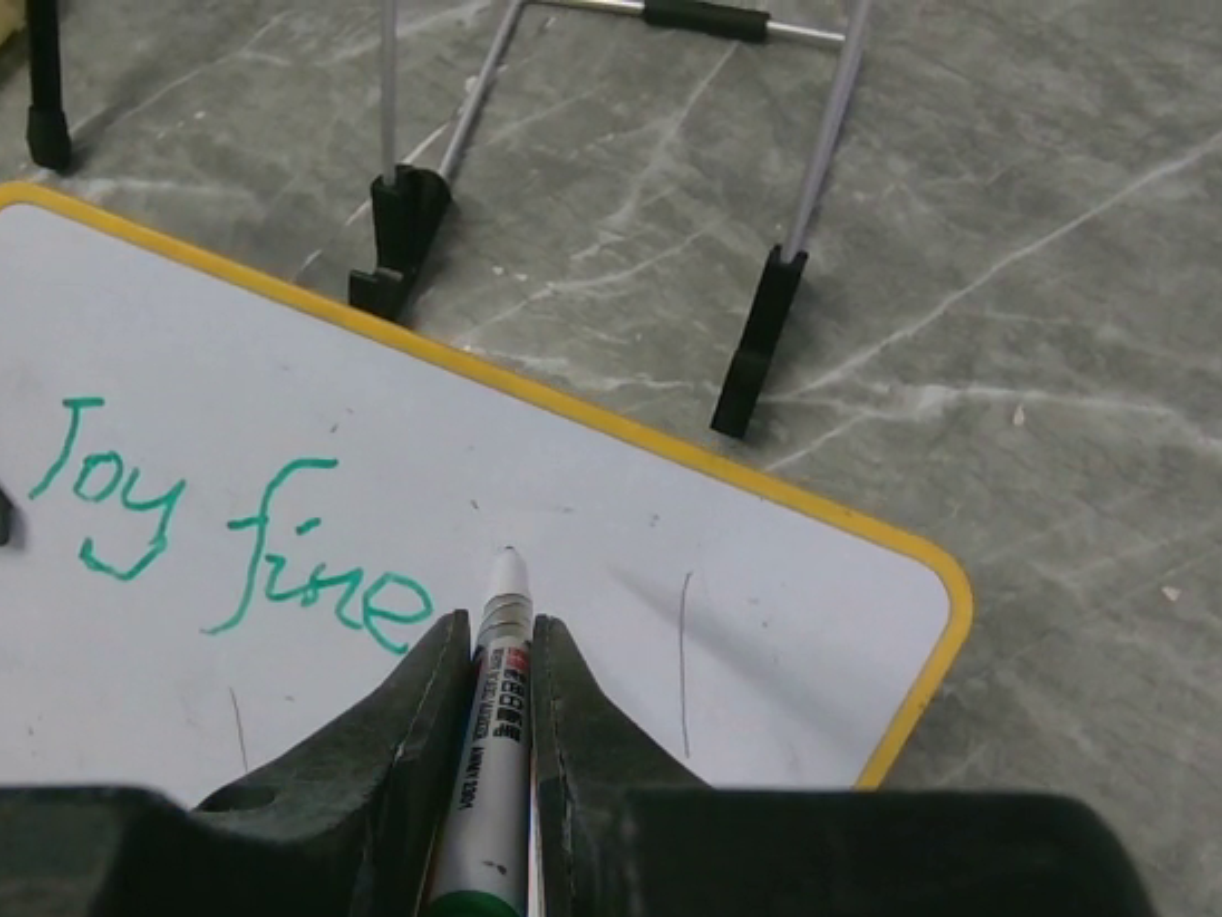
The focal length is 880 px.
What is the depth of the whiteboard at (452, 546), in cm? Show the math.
Real size ≈ 28.3 cm
Edges: (2, 485), (969, 618)
Size in pixels = √((969 - 2)² + (618 - 485)²) = 976 px
Depth = focal length × real size / size in pixels = 880 × 28.3 / 976 = 25.5 cm
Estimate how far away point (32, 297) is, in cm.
25.0
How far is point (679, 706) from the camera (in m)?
0.246
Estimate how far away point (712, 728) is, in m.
0.246
